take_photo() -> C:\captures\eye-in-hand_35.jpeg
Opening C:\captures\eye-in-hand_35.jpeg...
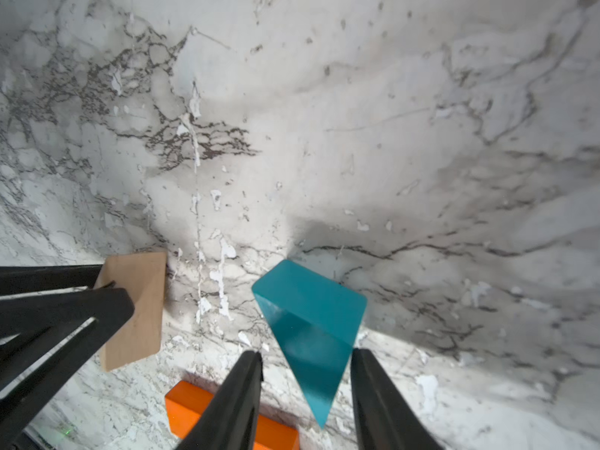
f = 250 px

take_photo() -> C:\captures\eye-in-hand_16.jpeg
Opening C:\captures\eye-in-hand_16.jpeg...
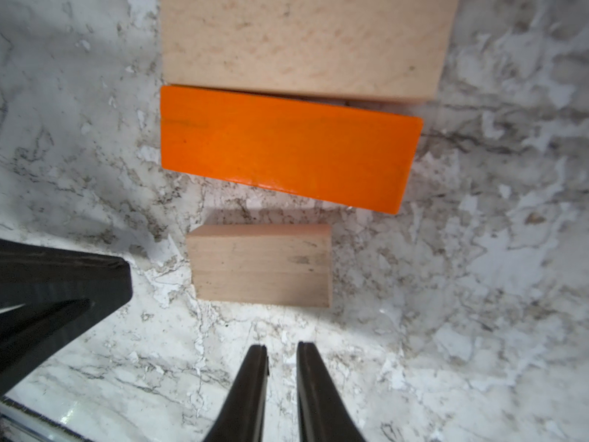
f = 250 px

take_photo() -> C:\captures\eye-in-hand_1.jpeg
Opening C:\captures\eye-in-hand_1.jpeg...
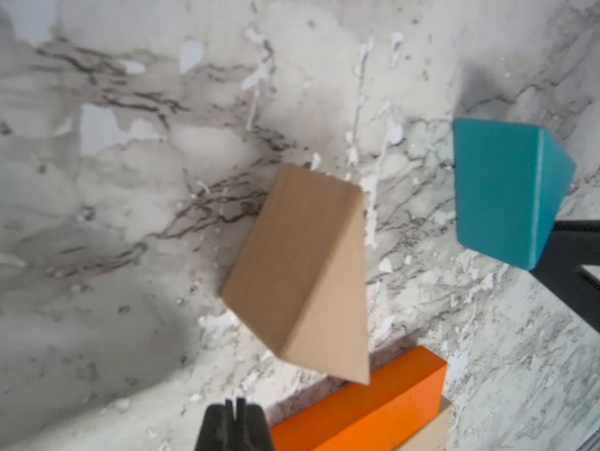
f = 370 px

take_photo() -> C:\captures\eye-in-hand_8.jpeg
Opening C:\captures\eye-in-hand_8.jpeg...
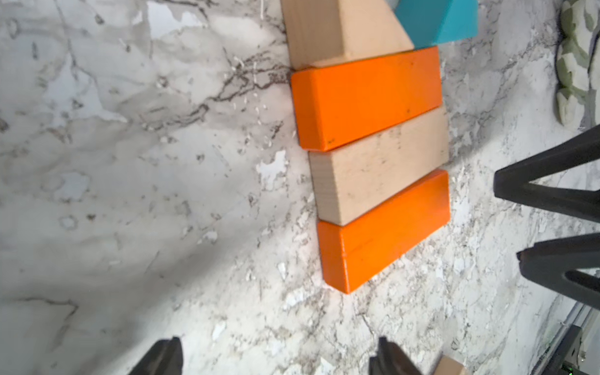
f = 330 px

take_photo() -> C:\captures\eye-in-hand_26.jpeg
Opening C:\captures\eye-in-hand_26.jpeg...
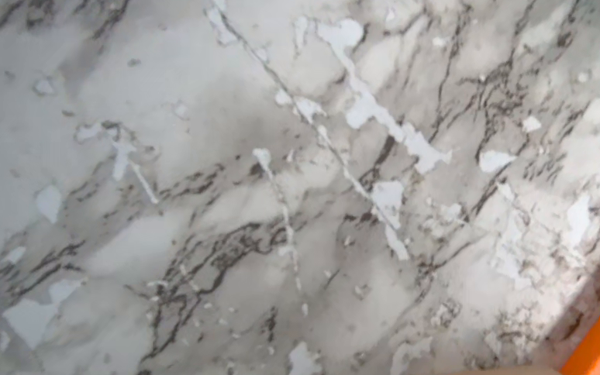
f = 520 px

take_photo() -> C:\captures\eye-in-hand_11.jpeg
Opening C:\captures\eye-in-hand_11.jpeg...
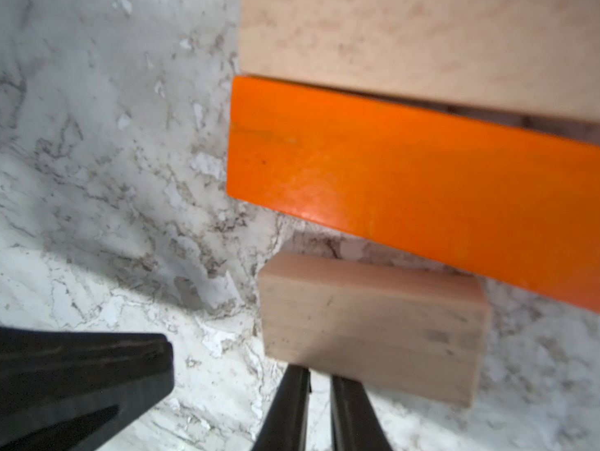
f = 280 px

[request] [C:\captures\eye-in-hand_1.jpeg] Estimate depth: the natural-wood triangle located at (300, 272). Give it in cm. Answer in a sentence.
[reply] Looking through the camera, the natural-wood triangle located at (300, 272) is about 9 cm away.
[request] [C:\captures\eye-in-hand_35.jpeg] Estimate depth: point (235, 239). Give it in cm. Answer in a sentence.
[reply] From the lens, point (235, 239) is about 13 cm away.
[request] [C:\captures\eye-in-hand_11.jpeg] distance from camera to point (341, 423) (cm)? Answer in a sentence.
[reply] From where the picture was taken, point (341, 423) is about 7 cm away.
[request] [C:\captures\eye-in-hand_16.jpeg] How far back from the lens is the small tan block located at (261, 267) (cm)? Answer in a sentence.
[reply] The z-distance from the camera to the small tan block located at (261, 267) is 10 cm.
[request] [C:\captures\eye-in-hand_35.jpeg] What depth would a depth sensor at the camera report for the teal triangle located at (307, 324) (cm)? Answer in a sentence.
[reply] The depth at the teal triangle located at (307, 324) is 9 cm.
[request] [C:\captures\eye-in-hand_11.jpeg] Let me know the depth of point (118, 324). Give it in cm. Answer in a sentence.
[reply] From the lens, point (118, 324) is about 14 cm away.
